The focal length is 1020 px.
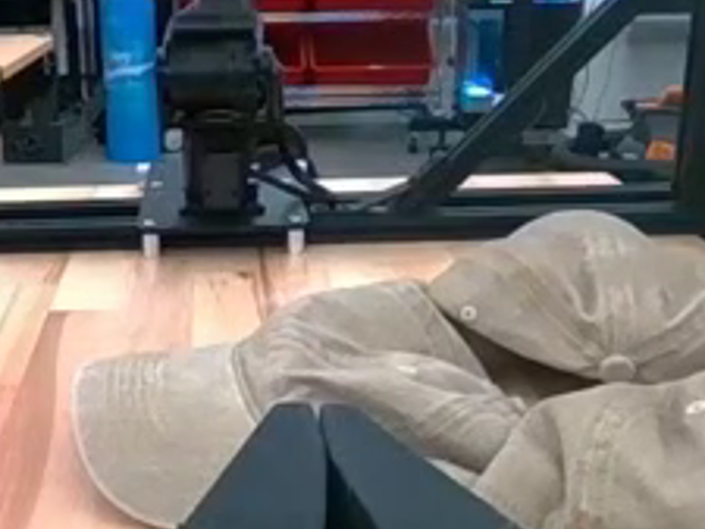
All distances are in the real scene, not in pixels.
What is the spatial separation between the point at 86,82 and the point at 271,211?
13.705 ft

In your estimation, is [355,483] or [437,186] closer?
[355,483]

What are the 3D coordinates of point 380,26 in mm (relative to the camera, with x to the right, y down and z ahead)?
(123, -1199, 5195)

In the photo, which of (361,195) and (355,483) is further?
(361,195)

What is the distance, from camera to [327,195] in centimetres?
81.4

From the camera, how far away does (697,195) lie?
810 millimetres

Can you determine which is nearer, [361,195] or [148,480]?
[148,480]

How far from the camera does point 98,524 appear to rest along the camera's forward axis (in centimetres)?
42.2

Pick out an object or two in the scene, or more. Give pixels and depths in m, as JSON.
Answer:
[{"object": "tan caps", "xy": [631, 414], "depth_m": 0.423}]

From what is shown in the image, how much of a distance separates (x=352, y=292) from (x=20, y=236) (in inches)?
13.31

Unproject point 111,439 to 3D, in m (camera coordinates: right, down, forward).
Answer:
(-0.106, 0.076, 0.431)

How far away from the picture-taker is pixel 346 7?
5.123 metres

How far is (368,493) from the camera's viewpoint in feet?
0.274

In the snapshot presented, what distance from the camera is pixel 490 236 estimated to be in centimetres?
81.3

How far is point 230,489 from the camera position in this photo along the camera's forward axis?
3.20 inches

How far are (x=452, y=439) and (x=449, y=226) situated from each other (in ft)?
1.244

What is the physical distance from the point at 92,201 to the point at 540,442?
49.9cm

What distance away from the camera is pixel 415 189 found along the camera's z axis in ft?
2.673
